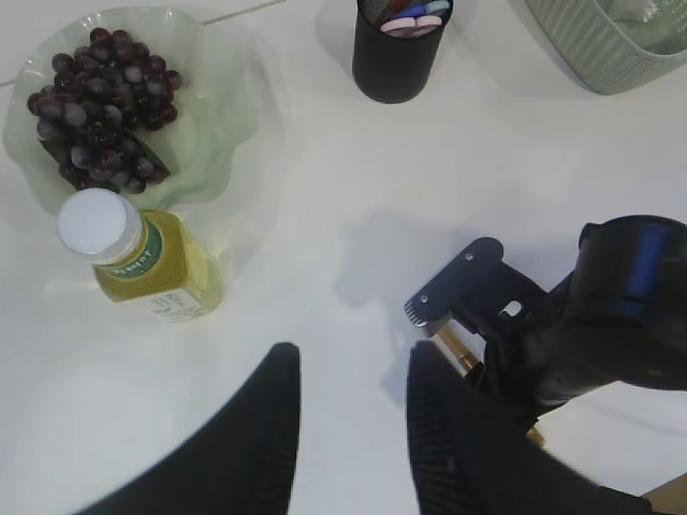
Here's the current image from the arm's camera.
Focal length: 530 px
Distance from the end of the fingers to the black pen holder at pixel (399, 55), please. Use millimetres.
388
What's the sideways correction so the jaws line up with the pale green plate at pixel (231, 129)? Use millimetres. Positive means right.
-111
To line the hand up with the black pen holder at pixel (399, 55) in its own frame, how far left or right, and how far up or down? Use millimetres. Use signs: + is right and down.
(43, -57)
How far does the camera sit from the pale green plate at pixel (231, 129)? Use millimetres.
502
